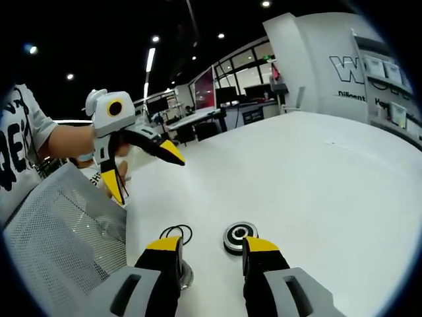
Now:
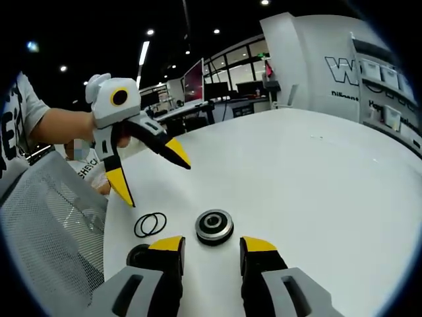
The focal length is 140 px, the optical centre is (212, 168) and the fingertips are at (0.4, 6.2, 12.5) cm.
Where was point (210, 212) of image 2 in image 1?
[237, 225]
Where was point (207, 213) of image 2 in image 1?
[234, 225]
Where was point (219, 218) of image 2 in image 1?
[245, 231]
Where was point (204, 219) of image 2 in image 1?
[231, 231]
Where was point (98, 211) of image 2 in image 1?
[112, 218]
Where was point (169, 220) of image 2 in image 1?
[195, 232]
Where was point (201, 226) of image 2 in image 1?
[229, 238]
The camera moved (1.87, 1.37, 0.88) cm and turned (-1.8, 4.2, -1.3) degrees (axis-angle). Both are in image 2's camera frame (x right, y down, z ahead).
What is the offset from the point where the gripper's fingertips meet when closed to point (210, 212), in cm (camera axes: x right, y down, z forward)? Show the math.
Match in image 1: (237, 225)
Lens distortion: too large to triangulate
Estimated depth: about 16.1 cm
Right of the camera: about -0.3 cm
Down from the camera: about 5.3 cm
From the fingertips = (right, down, depth) - fingertips = (-0.3, 5.3, 16.1) - (0.4, 6.2, 12.5) = (-0.7, -0.9, 3.6) cm
Would the fingertips close on that exact spot? no
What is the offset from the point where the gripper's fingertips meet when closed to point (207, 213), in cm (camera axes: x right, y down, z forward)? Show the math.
Match in image 1: (234, 225)
Lens distortion: too large to triangulate
Estimated depth: about 16.0 cm
Right of the camera: about -0.6 cm
Down from the camera: about 5.4 cm
From the fingertips = (right, down, depth) - fingertips = (-0.6, 5.4, 16.0) - (0.4, 6.2, 12.5) = (-1.0, -0.8, 3.5) cm
Would the fingertips close on that exact spot? no
